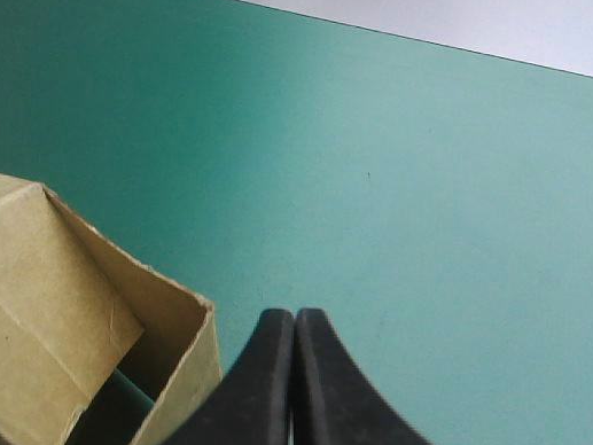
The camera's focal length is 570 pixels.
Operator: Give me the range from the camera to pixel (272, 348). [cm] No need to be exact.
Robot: The camera is 10 cm from pixel (272, 348).
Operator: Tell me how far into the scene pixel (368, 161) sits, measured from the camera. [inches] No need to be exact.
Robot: The depth is 21 in.
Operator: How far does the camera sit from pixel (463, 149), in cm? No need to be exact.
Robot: Somewhere near 55 cm.
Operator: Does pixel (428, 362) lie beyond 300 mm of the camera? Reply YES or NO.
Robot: YES
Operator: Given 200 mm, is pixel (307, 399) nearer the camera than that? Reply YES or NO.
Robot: YES
